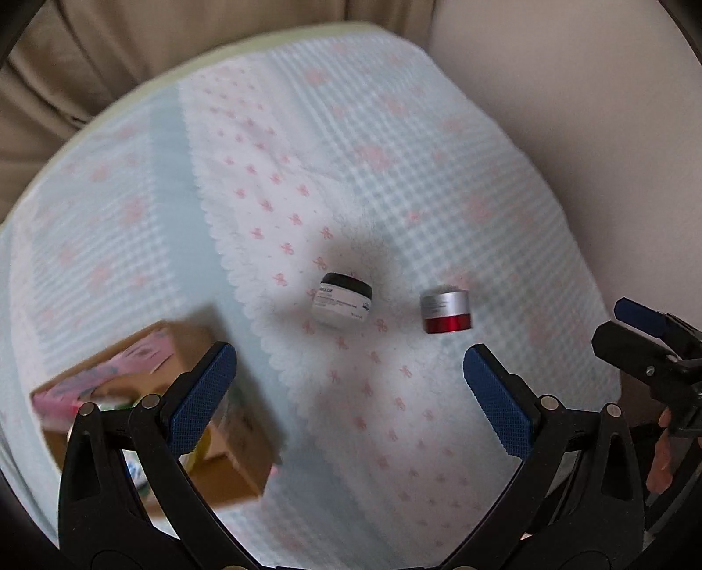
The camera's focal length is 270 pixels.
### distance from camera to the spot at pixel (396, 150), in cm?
34

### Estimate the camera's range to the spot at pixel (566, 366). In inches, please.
12

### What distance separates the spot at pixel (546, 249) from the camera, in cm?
35

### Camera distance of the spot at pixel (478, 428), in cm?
27

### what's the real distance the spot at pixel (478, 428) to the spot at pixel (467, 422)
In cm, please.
2

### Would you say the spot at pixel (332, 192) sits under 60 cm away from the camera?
Yes

